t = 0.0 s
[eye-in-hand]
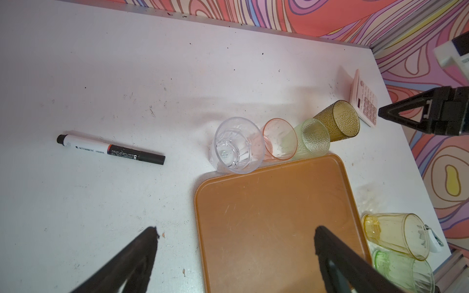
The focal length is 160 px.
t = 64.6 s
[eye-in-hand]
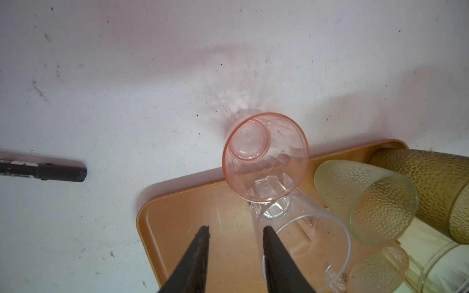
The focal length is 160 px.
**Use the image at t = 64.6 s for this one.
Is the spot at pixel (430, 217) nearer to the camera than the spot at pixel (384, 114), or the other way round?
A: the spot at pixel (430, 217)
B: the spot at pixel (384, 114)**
A: the spot at pixel (430, 217)

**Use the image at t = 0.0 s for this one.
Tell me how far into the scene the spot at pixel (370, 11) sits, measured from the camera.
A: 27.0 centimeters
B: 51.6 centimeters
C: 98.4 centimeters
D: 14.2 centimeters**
B: 51.6 centimeters

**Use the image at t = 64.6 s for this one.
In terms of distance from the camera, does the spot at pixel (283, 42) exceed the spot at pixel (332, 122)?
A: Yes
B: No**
B: No

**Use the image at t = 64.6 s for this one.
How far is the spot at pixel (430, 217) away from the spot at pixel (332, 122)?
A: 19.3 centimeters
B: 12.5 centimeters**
B: 12.5 centimeters

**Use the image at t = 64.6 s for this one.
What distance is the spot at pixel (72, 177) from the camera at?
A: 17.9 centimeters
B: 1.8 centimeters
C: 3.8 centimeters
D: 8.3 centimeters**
A: 17.9 centimeters

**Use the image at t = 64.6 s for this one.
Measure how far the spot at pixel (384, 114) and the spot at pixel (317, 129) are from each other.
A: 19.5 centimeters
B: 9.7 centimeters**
B: 9.7 centimeters

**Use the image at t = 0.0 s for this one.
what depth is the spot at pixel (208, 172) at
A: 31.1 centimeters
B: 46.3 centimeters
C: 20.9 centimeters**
A: 31.1 centimeters

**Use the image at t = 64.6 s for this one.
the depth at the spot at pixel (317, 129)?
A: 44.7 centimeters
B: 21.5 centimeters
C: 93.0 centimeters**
B: 21.5 centimeters

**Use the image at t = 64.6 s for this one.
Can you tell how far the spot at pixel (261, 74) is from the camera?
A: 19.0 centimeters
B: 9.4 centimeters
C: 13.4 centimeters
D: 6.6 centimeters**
A: 19.0 centimeters

